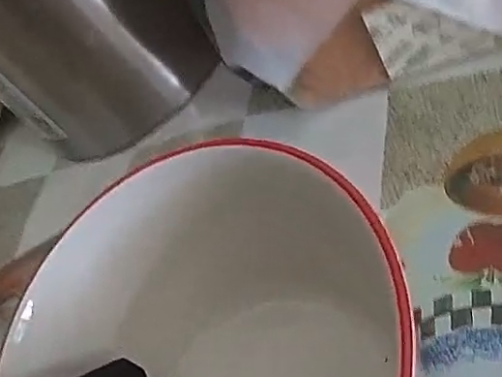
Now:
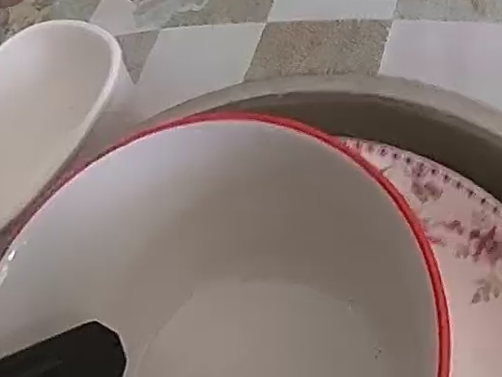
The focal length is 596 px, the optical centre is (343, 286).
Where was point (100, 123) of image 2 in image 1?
out of view
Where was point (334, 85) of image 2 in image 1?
out of view
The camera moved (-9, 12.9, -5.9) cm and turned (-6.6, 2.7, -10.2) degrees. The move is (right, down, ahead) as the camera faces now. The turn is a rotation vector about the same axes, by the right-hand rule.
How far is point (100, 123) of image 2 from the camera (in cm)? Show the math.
Match in image 1: out of view, so can't triangulate
Depth ≈ 20.2 cm
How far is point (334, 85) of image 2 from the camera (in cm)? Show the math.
Match in image 1: out of view, so can't triangulate
Depth ≈ 17.6 cm
